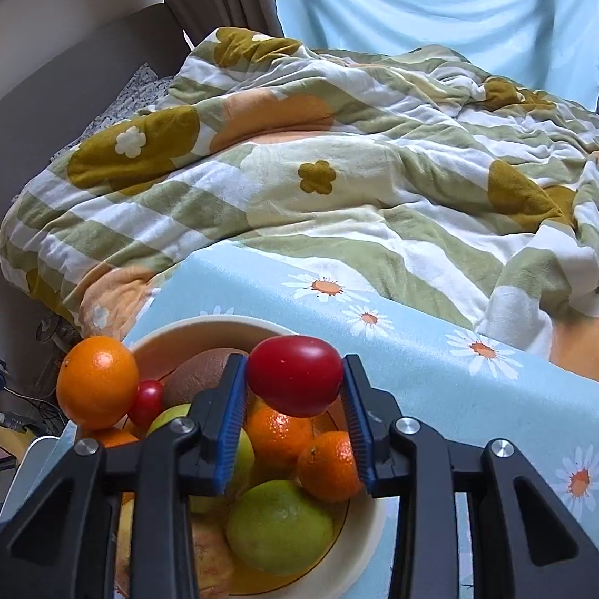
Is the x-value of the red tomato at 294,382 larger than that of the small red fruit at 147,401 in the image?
yes
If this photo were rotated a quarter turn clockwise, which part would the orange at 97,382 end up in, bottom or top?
top
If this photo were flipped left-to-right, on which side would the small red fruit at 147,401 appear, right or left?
right
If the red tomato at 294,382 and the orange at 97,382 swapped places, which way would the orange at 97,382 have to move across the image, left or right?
right
